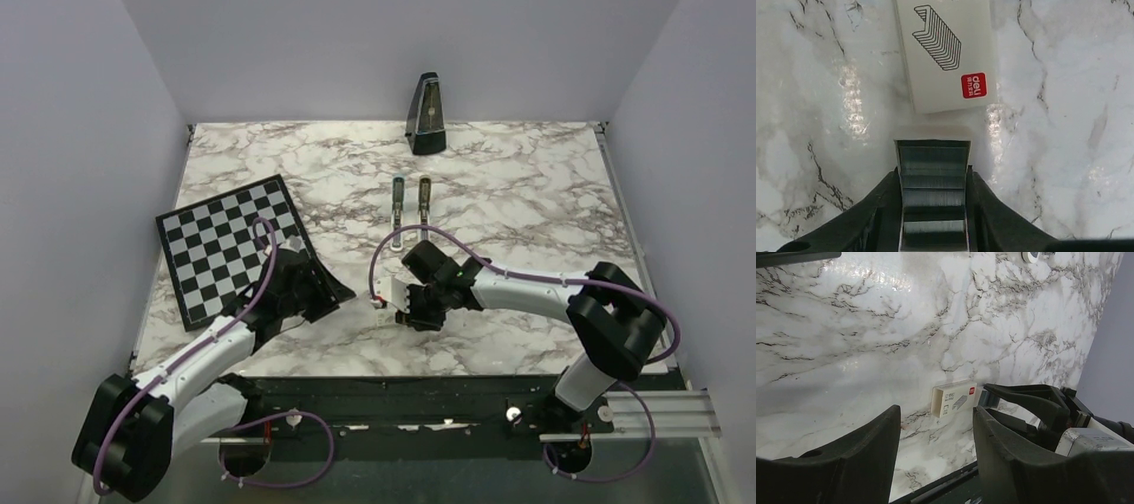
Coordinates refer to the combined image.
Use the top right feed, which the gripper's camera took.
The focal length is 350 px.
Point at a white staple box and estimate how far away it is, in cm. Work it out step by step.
Location: (945, 39)
Edges: (901, 33), (991, 20)
Size in pixels = sqrt((991 - 901)^2 + (33 - 20)^2) = 91 px
Actual size ≈ 3.0 cm
Distance = focal length * actual size / size in pixels = 350 * 3.0 / 91 = 11.5 cm
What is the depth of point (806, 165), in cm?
14.9
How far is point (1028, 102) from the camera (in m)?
0.142
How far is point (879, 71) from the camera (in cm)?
13.6
